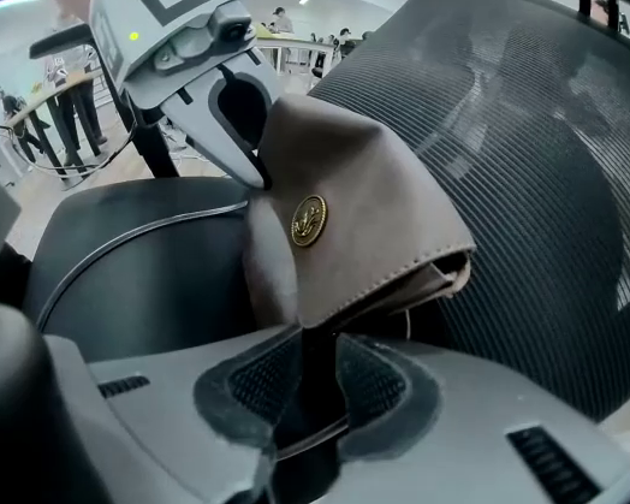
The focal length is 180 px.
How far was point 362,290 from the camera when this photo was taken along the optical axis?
0.097m

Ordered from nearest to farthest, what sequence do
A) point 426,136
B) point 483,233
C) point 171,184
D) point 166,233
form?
point 483,233, point 426,136, point 166,233, point 171,184

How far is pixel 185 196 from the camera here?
0.825 feet

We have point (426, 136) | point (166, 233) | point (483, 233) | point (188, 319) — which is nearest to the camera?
point (483, 233)

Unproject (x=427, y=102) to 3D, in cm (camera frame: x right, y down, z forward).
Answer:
(9.7, -12.8, 11.2)

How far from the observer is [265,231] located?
0.488ft

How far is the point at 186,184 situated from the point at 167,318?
21.7 cm

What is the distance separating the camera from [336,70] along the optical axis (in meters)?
0.180

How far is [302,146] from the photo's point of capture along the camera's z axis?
11.3 cm

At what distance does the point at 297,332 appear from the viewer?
10.5 centimetres

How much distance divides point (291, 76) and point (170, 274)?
14.408 ft

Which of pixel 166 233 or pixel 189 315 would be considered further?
pixel 166 233

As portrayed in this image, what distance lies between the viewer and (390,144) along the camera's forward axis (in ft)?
0.319

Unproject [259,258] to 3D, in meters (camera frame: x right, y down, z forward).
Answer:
(-0.047, 0.005, 0.151)

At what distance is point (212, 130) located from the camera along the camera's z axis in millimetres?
101

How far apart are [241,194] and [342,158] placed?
0.241m

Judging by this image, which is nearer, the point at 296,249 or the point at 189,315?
the point at 296,249

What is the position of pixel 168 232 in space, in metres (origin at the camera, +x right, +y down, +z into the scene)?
(-0.206, -0.024, 0.217)

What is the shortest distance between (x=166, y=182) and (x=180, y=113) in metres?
0.235

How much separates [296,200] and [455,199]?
117mm

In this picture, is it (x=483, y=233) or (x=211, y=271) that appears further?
(x=211, y=271)

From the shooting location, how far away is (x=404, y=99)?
12.5 cm

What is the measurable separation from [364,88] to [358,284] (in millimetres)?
208
